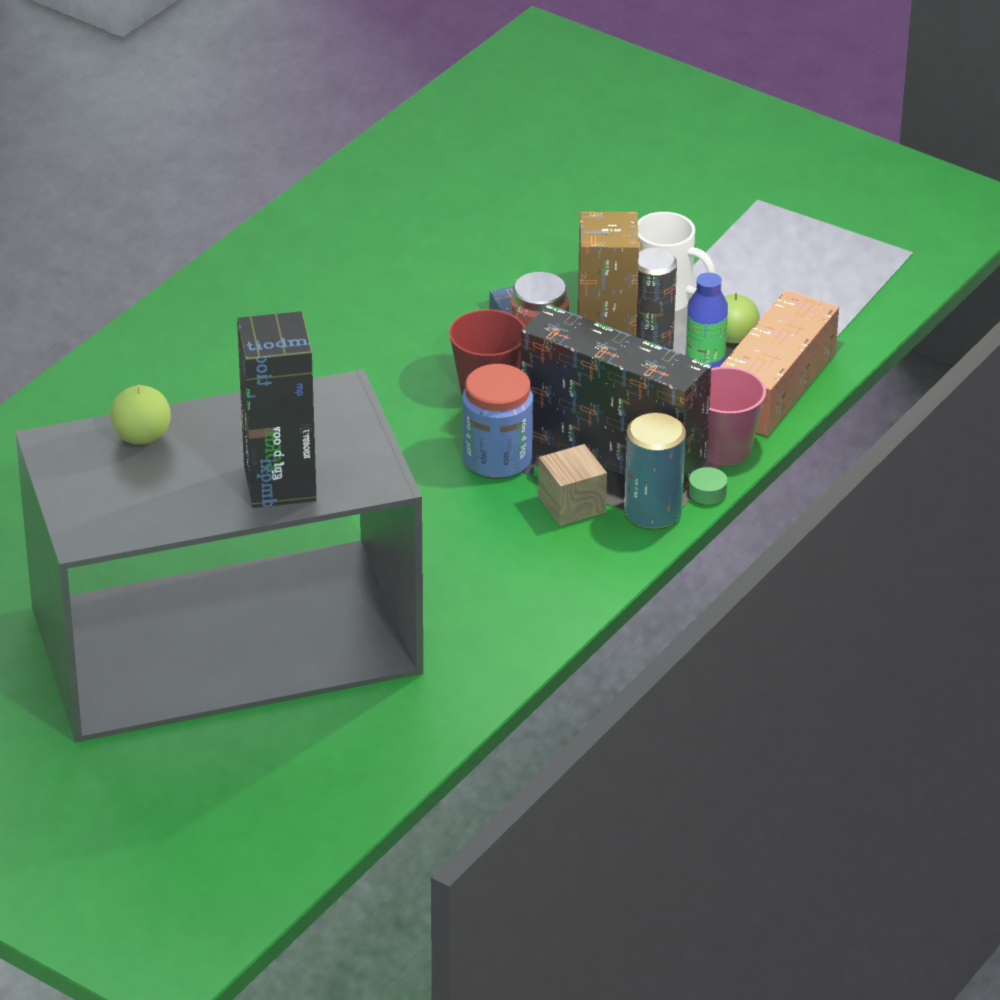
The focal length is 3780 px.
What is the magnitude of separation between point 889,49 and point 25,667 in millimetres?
2614

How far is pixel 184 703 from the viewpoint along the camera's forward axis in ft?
13.36

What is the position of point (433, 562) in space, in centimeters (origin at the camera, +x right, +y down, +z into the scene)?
(-7.5, 7.1, 427.1)

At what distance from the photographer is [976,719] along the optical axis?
4284 mm

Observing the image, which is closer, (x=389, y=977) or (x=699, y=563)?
(x=389, y=977)

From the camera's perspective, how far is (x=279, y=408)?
387.4 centimetres

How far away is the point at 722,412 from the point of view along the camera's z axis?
170.93 inches

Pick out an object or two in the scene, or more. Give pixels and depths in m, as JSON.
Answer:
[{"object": "jar", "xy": [497, 421], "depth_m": 4.326}, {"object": "can", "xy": [654, 470], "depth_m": 4.256}]

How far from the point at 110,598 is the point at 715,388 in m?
0.76

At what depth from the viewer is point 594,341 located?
4.34m

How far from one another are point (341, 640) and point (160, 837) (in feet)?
1.15

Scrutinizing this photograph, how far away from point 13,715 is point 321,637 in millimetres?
349

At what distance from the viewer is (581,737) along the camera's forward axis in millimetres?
3436

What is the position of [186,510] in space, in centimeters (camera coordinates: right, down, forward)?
(-32.7, 1.1, 394.7)

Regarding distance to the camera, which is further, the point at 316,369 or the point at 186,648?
the point at 316,369

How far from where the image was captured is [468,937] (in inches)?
132.24

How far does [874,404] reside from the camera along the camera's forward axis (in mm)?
5526

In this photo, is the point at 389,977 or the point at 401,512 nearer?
the point at 401,512
